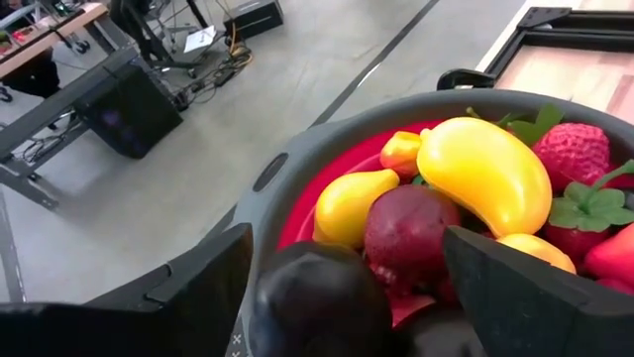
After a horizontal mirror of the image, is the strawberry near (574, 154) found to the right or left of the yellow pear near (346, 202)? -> Left.
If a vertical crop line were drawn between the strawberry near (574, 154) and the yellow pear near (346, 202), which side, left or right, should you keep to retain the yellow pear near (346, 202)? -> Left.
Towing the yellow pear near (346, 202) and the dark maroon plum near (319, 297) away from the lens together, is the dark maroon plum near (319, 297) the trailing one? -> Yes.
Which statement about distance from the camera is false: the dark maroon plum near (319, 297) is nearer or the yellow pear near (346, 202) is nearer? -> The yellow pear is nearer.
